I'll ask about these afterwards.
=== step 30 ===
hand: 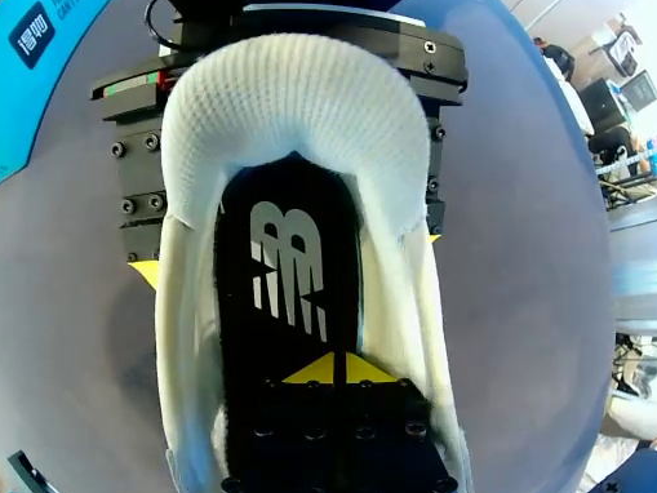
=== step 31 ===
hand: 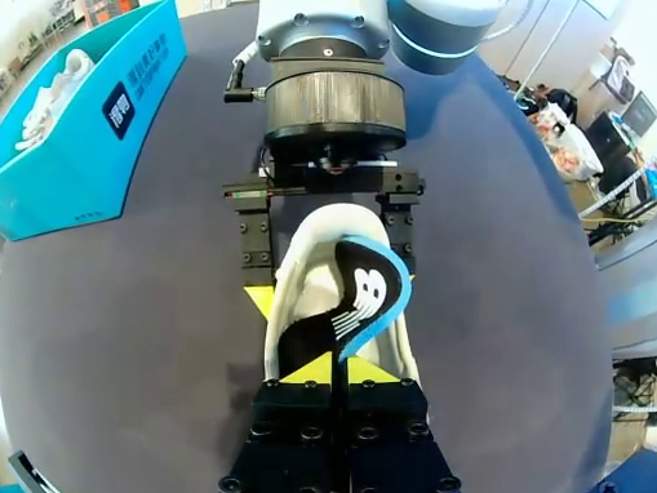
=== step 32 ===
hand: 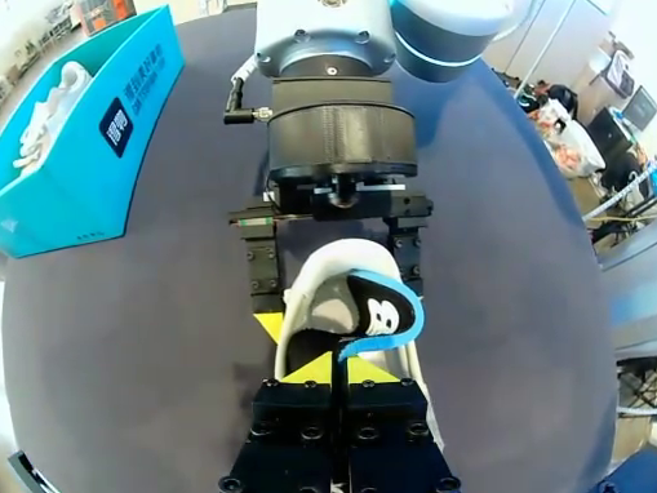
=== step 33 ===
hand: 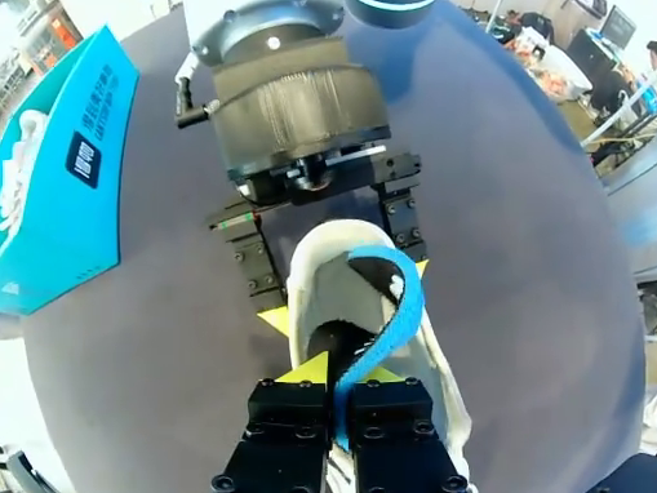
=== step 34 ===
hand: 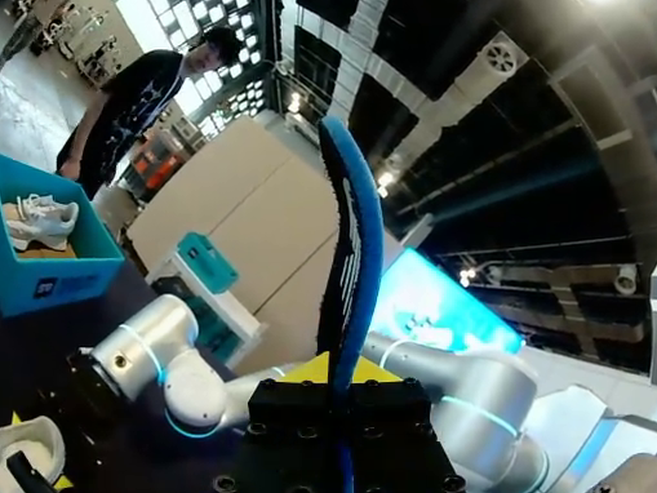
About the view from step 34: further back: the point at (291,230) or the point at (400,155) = point at (400,155)
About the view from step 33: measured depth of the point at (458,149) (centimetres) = 25.8
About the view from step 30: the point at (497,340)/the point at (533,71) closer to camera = point at (497,340)
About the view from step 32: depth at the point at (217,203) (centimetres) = 26.6
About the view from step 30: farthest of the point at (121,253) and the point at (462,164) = point at (462,164)
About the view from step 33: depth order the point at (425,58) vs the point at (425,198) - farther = point at (425,58)
